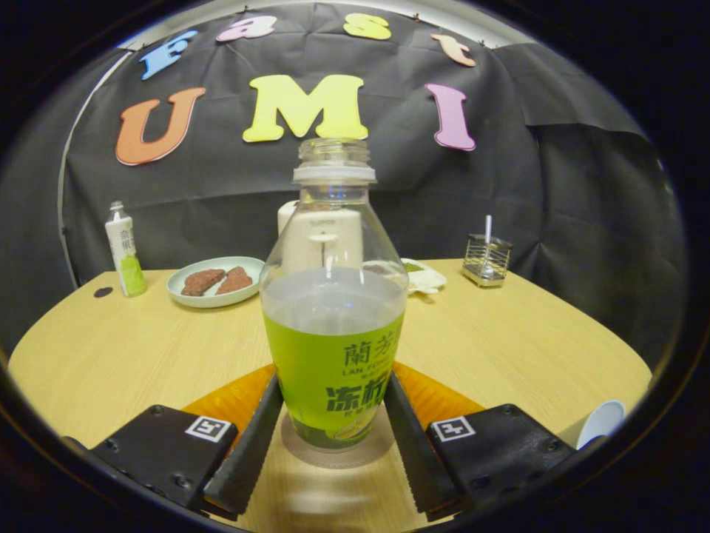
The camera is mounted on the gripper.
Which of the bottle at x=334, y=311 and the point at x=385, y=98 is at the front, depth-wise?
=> The bottle at x=334, y=311.
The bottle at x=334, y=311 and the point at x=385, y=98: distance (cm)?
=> About 73.2 cm.
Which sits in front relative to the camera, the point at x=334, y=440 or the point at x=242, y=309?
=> The point at x=334, y=440.
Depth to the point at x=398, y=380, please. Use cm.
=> About 11.3 cm.
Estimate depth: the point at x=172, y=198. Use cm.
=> About 44.0 cm.
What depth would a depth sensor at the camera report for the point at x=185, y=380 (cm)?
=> About 15.9 cm.
